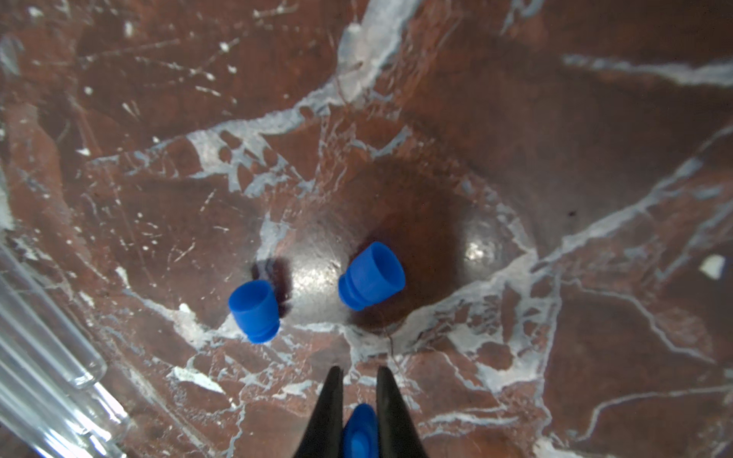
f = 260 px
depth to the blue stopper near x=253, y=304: 9 cm.
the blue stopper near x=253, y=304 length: 2 cm.
